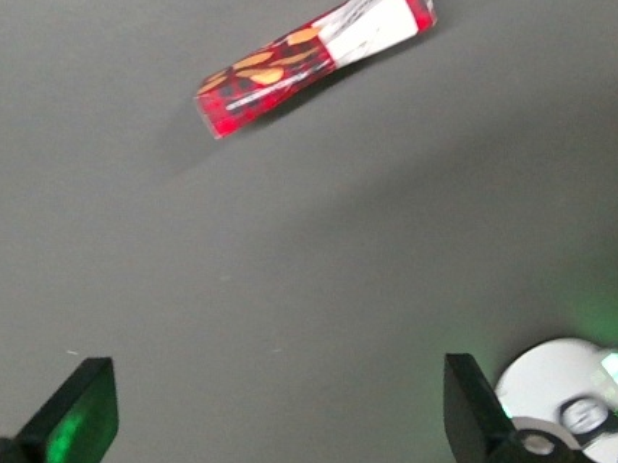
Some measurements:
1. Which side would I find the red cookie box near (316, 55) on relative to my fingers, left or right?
The lateral correction needed for the red cookie box near (316, 55) is to the right.
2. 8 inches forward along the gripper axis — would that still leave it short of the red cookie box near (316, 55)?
yep
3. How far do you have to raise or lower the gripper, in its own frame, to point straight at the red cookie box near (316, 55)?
The gripper's vertical error to the red cookie box near (316, 55), expressed in its own frame, is 4.1 inches up.
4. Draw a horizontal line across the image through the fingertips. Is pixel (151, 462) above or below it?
Pixel (151, 462) appears below the fingertips in the image.
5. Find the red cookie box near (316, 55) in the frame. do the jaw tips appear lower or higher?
The jaw tips are lower in the frame.
